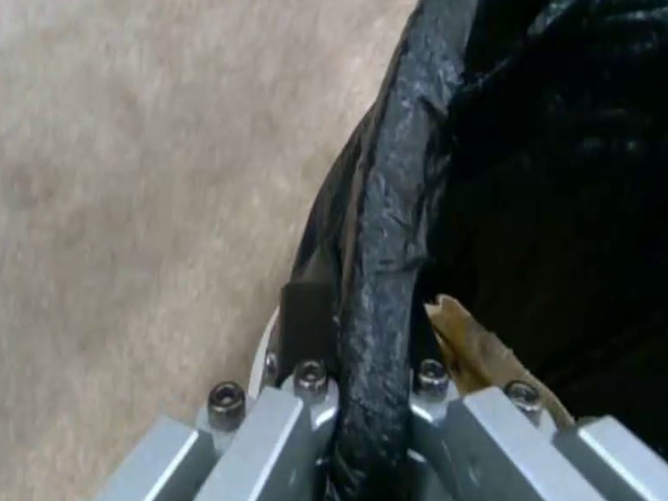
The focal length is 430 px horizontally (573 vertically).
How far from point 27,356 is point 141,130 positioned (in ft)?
0.535

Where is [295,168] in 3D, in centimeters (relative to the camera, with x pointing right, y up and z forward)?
(-3.7, 5.9, 40.7)

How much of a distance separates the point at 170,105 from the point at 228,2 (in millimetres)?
110

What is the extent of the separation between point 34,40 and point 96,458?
10.52 inches

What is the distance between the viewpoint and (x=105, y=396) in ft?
0.986

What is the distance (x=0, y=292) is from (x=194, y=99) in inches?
7.73

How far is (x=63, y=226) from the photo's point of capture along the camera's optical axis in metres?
0.318

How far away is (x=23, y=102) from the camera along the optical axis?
33.0 centimetres

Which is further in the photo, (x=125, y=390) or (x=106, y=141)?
(x=106, y=141)

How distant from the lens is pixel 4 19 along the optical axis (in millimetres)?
341

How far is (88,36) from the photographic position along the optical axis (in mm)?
364

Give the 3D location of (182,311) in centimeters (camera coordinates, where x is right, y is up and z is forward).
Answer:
(-12.4, -3.8, 33.6)

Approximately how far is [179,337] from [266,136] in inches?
6.42

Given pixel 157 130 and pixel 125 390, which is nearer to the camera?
pixel 125 390

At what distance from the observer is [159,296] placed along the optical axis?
332 mm

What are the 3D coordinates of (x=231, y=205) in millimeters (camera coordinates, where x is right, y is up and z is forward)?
(-91, 30, 375)

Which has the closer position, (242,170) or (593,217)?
(593,217)

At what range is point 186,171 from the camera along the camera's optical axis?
0.366m

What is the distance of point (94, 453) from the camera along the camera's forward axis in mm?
289

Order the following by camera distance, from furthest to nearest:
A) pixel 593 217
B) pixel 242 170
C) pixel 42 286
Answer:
pixel 242 170 > pixel 42 286 > pixel 593 217

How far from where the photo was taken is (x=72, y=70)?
35.2cm

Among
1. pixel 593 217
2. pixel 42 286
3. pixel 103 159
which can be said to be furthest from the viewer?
pixel 103 159

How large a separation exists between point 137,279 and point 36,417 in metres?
0.101
